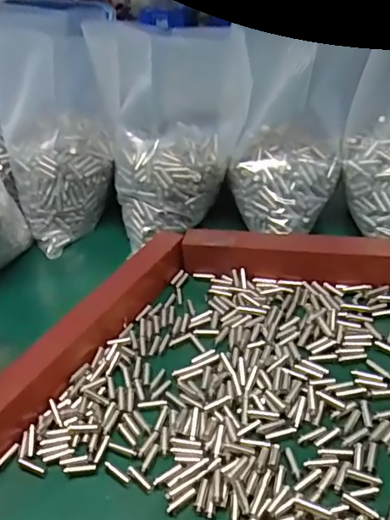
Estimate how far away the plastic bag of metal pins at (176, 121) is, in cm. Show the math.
Opposite edges: (87, 21), (135, 251)
Real size ≈ 23.6 cm
Apparent size = √((135 − 87)² + (251 − 21)²) = 235 px
Focal length ≈ 510 px
Depth = focal length × real size / apparent size = 510 × 23.6 / 235 = 51.2 cm
